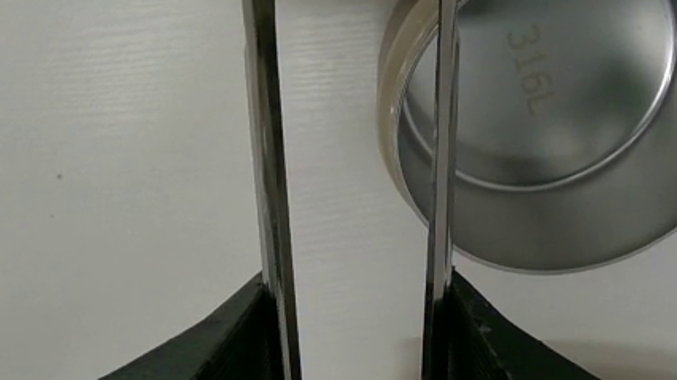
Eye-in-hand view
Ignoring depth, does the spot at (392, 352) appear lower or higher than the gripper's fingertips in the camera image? Lower.
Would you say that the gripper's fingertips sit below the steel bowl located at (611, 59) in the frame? Yes.
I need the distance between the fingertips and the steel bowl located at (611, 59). 5.3 in.
